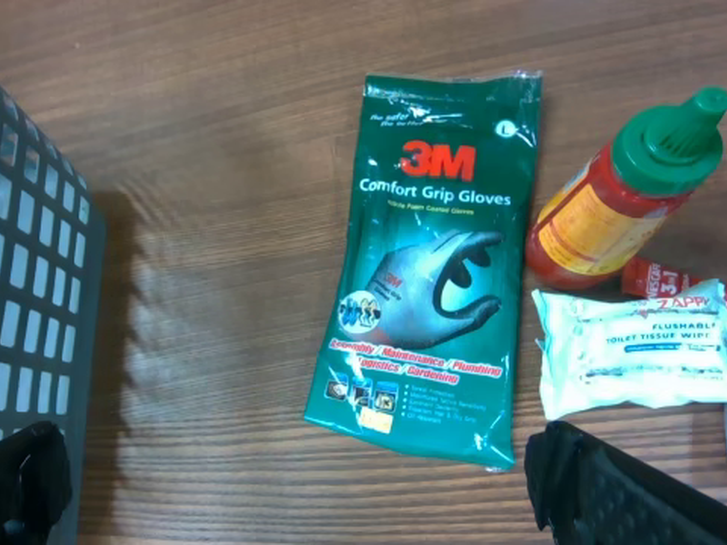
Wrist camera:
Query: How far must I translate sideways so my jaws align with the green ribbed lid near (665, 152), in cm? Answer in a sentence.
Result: The lateral shift required before the jaws line up with the green ribbed lid near (665, 152) is 15.7 centimeters to the right.
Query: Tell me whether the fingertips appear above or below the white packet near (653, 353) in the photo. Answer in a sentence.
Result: In the photo, the fingertips are below the white packet near (653, 353).
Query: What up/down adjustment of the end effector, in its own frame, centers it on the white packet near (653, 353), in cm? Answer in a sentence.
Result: The up/down move of the end effector in its own frame that lines it up with the white packet near (653, 353) is 10.2 centimeters down.
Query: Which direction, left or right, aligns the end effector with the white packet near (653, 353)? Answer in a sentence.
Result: The white packet near (653, 353) is positioned to the gripper's right.
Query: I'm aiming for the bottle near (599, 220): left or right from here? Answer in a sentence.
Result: With respect to the fingers, the bottle near (599, 220) is located on the right.
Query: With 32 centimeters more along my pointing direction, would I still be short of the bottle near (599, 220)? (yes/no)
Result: No
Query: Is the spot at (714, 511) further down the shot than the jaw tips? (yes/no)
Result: Yes.
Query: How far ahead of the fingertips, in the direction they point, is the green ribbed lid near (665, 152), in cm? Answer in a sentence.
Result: Along the tool axis, the green ribbed lid near (665, 152) sits beyond the tool tip by 14.4 centimeters.
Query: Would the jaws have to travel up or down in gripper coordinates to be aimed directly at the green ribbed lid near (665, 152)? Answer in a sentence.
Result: For pointing at the green ribbed lid near (665, 152), the required vertical shift in gripper coordinates is up.
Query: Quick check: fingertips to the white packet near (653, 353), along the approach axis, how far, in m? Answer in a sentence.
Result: The forward offset of the white packet near (653, 353) from the gripper's fingertips along the approach axis is 0.175 meters.
